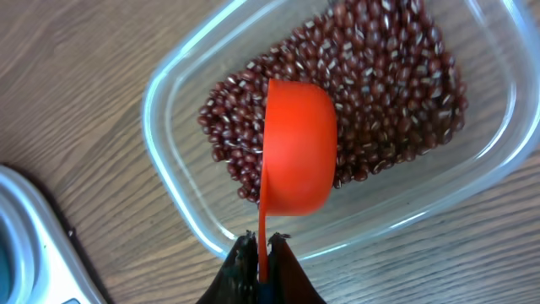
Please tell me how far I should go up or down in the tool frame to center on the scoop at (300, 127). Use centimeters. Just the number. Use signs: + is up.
3.7
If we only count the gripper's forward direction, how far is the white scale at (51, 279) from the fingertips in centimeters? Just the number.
10.4
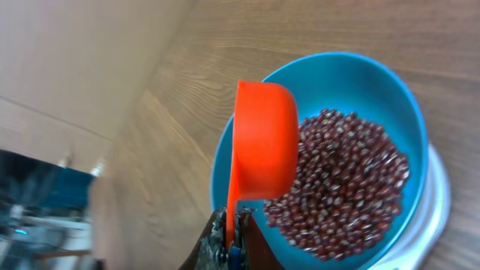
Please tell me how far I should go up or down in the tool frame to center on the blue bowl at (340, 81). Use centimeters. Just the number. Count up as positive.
2.8
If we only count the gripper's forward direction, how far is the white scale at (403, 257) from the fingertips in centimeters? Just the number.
4.7
